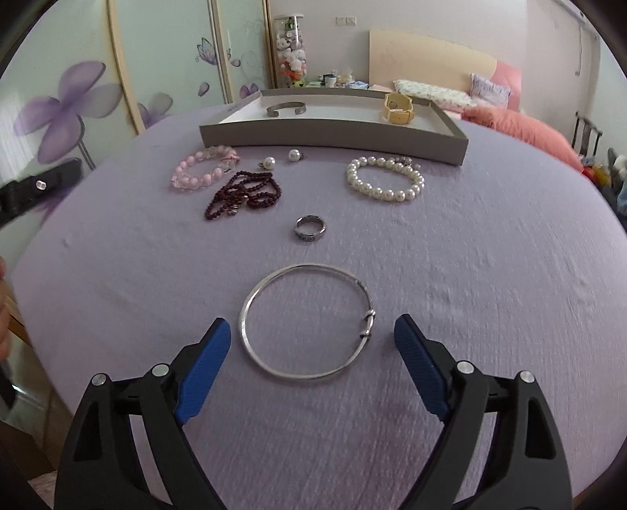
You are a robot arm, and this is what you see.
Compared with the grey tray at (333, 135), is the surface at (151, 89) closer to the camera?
no

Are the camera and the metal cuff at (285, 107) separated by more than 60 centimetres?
no

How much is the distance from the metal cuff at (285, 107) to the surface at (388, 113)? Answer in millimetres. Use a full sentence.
Going straight from the metal cuff at (285, 107) to the surface at (388, 113) covers 187 millimetres.

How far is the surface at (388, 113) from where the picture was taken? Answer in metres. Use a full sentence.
Relative to the camera, the surface at (388, 113) sits at a depth of 0.30 metres.

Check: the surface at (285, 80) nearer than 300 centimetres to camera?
yes

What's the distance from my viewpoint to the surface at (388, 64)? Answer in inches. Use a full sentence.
Measured from the camera, the surface at (388, 64) is 59 inches away.

